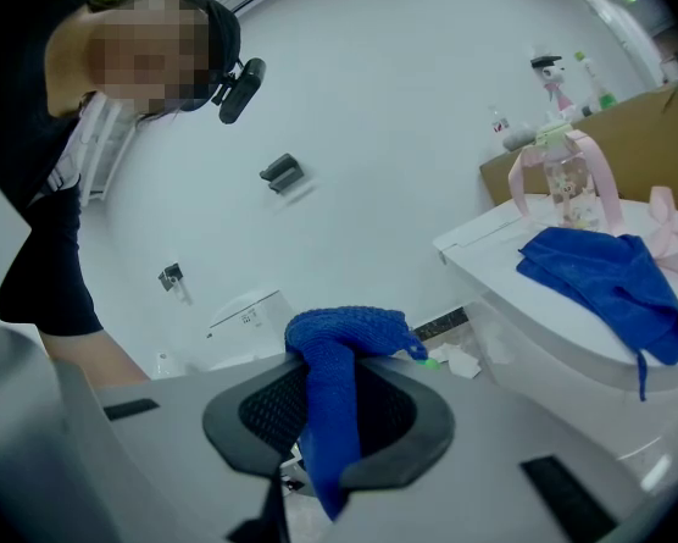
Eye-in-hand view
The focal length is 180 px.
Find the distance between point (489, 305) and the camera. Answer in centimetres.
The camera is 28.3 centimetres from point (489, 305).
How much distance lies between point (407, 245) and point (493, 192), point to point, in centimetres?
Best guess: 45.8 centimetres.
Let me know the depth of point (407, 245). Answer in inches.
Looks like 31.4 inches.
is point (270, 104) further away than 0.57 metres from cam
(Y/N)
Y.
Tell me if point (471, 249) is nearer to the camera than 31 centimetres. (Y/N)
N.
